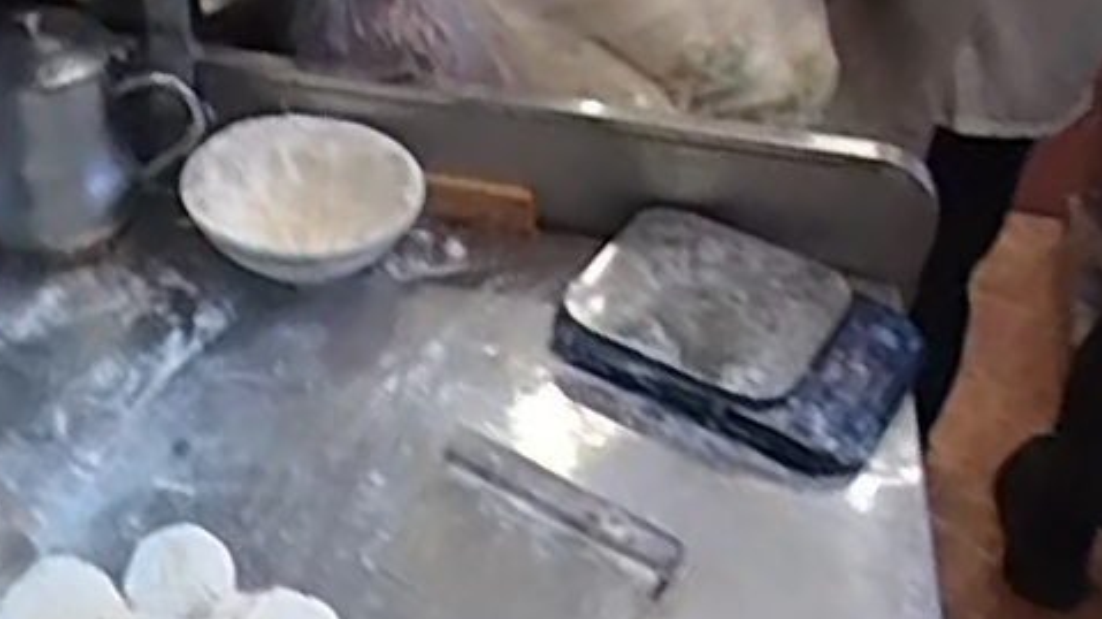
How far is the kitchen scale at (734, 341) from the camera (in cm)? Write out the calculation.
Endpoints: (588, 261), (899, 409)
Real size: about 21.7 cm
Size in the image = sqrt((899 - 588)^2 + (409 - 261)^2) = 344 px
Focal length: about 1420 px
Depth = focal length * real size / size in the image = 1420 * 21.7 / 344 = 89.6 cm
